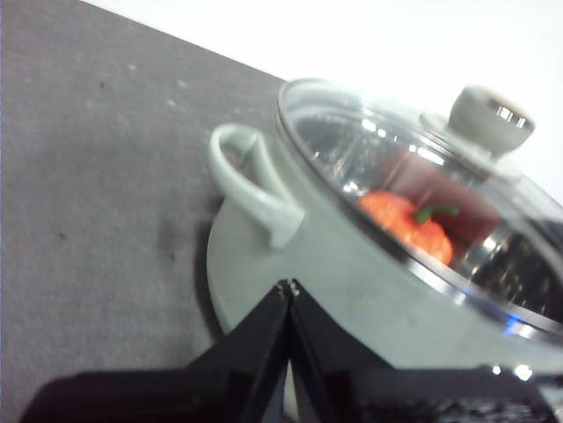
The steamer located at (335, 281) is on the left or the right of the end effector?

Right.

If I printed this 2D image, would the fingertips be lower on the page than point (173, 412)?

No.

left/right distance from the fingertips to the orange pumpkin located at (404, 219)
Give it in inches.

Right 3 inches.

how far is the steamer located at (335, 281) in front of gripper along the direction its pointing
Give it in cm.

5 centimetres.

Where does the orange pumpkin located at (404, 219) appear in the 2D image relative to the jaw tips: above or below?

The orange pumpkin located at (404, 219) appears above the jaw tips in the 2D image.

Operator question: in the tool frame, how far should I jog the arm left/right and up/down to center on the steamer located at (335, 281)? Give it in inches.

Right 1 inch, then down 1 inch.

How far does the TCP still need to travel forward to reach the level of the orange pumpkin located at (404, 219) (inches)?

6 inches.

